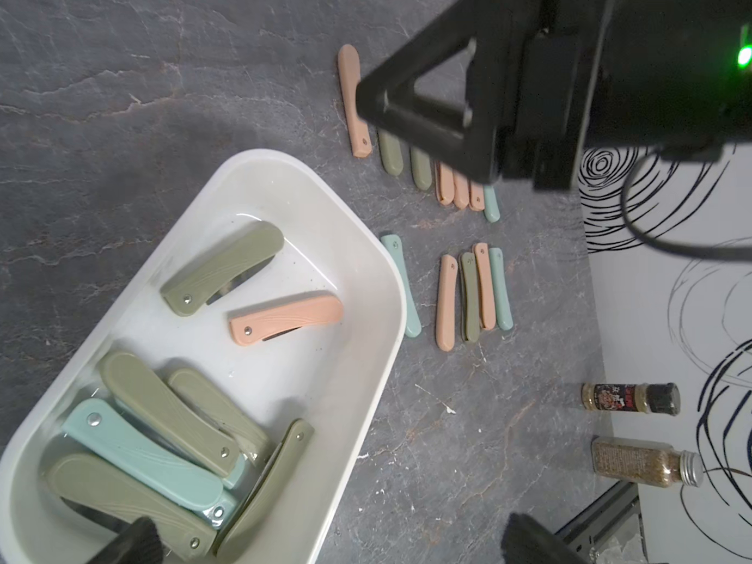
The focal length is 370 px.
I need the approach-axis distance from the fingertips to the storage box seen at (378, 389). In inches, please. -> 5.8 in more.
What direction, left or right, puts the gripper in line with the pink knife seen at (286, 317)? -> Going by the photo, left.
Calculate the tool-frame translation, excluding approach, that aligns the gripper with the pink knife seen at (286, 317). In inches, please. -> The sideways and vertical offset from the gripper's axis to the pink knife seen at (286, 317) is 1.3 in to the left and 1.4 in down.
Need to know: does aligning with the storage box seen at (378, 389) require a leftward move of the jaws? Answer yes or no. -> no
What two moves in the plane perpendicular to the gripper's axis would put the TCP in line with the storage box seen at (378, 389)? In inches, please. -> It's 1.3 in to the right and 2.6 in down in the gripper's frame.
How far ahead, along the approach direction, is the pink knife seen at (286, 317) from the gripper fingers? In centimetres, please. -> About 19.4 cm along the axis.
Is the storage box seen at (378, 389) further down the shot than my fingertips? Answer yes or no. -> No.
